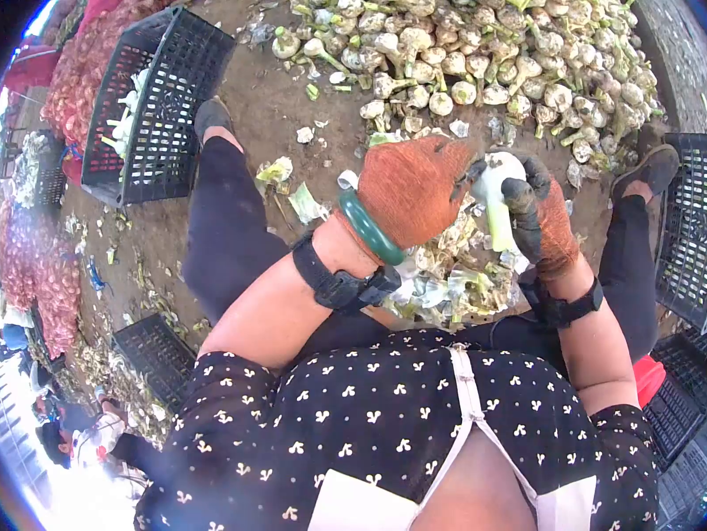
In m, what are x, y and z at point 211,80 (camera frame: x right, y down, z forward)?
(-0.351, -0.437, 0.475)

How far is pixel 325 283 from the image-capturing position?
211mm

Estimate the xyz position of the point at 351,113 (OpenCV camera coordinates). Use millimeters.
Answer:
(-10, -314, 501)

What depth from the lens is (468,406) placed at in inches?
6.20

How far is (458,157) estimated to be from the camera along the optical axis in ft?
0.55

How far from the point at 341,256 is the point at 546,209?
18.4 centimetres

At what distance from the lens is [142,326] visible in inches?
25.46

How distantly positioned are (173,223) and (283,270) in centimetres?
61.4

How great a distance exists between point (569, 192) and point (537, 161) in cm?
40.3

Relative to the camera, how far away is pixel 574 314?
0.21 m

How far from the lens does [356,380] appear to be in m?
0.18

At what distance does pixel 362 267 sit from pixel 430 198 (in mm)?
75

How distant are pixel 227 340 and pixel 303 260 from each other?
4.00 inches

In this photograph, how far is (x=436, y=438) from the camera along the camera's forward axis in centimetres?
14.2

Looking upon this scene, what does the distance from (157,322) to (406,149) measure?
0.90 meters

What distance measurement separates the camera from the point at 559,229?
0.633 ft

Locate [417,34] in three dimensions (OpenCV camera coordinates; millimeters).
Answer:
(102, -404, 337)

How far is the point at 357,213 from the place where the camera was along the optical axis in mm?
198
